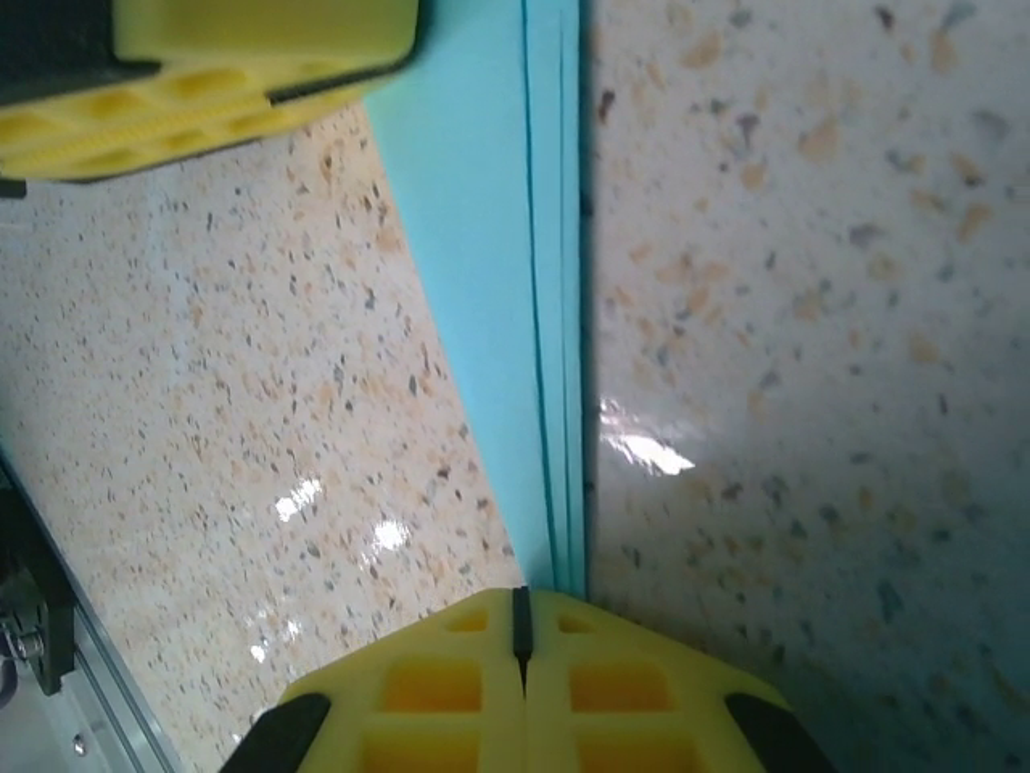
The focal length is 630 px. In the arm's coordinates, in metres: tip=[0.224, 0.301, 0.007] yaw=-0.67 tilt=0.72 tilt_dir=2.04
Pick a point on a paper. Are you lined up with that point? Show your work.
Paper: pixel (477, 128)
Where the gripper would land if it went straight down: (539, 618)
Gap right in the picture ≈ -0.007 m
Gap up in the picture ≈ 0.071 m
Picture right, in the arm's axes = (cos(yaw), sin(yaw)) = (cos(-0.67), sin(-0.67)) = (0.784, -0.621)
Picture up, in the arm's axes = (-sin(yaw), cos(yaw)) = (0.621, 0.784)
Move = gap right × picture right + gap up × picture up = -0.007 × (0.784, -0.621) + 0.071 × (0.621, 0.784) = (0.039, 0.060) m
Goal = tip + move = (0.224, 0.301) + (0.039, 0.060) = (0.263, 0.361) m
Distance to move = √(0.039² + 0.060²) = 0.072 m
Lined up (within 0.02 m)? 0.072 ≥ 0.02, so no
